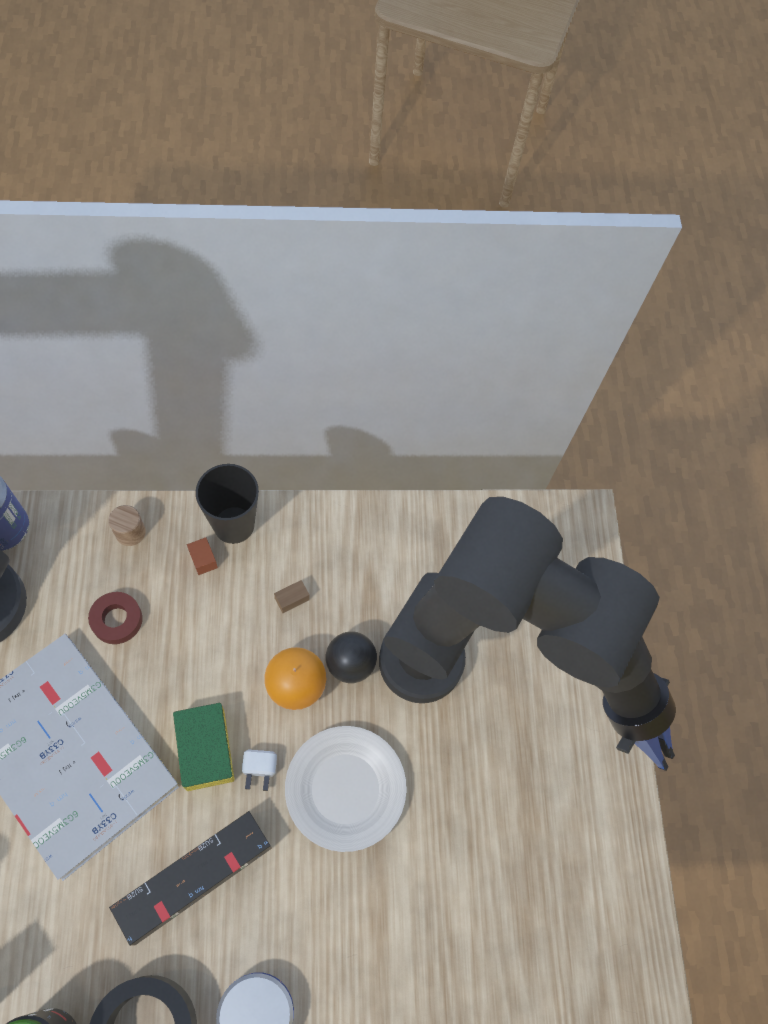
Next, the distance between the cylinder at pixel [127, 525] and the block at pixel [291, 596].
about 9.4 inches
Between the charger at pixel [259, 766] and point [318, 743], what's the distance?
about 3.1 inches
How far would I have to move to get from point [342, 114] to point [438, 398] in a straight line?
about 59.2 inches
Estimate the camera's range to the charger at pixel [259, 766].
about 44.6 inches
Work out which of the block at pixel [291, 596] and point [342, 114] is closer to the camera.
the block at pixel [291, 596]
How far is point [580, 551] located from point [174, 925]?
about 28.2 inches
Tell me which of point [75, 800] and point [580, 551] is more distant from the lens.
point [580, 551]
